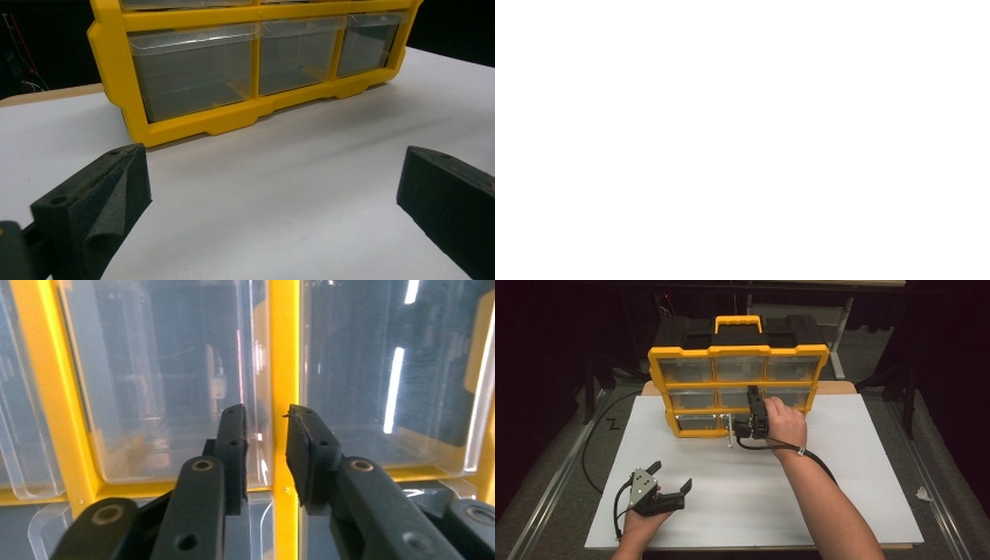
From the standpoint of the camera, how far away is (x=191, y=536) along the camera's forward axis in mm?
49
